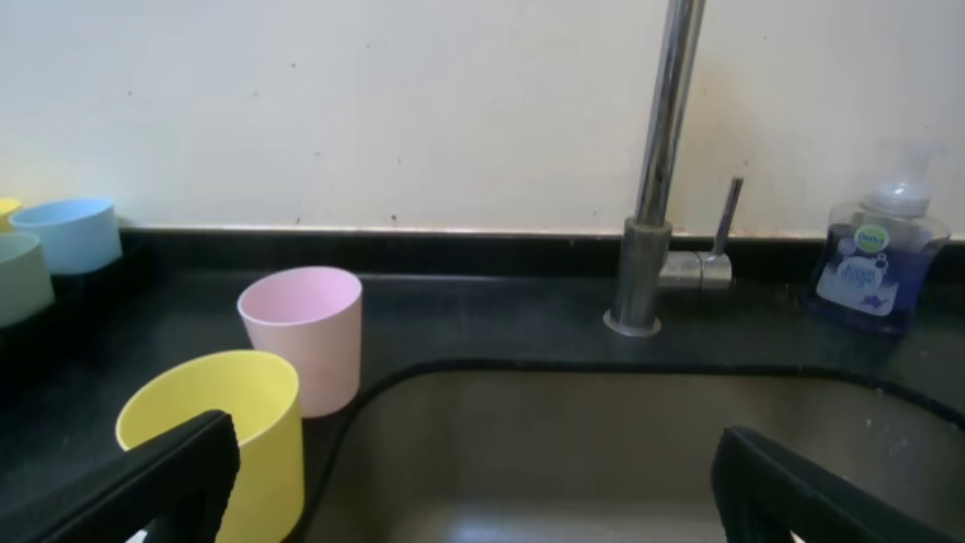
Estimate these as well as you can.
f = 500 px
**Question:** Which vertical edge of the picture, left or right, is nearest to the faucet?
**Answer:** right

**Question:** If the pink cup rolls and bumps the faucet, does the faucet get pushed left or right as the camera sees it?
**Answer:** right

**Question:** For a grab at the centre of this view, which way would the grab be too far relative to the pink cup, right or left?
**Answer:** right

